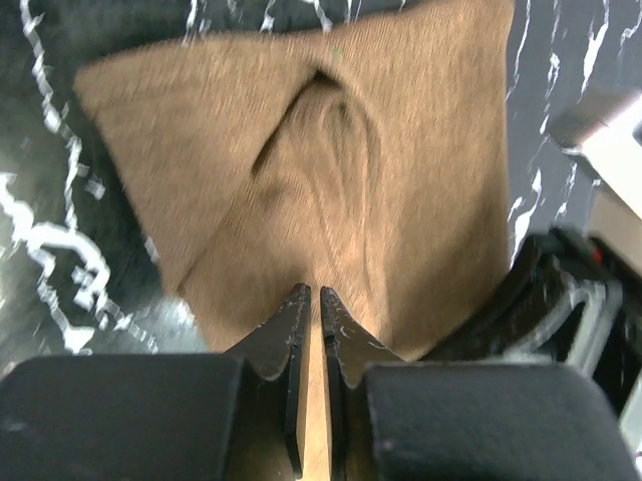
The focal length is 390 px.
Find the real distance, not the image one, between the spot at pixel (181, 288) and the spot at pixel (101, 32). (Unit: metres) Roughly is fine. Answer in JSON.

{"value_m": 0.08}

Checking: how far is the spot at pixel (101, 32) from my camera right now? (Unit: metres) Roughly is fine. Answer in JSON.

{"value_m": 0.11}

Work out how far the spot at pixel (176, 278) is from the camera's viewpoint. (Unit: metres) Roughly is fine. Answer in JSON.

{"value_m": 0.13}

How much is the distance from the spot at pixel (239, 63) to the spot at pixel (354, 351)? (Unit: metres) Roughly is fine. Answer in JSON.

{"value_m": 0.08}

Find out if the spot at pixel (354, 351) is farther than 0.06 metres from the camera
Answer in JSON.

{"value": true}

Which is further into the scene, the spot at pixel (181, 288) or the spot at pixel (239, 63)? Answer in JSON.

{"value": "spot at pixel (181, 288)"}

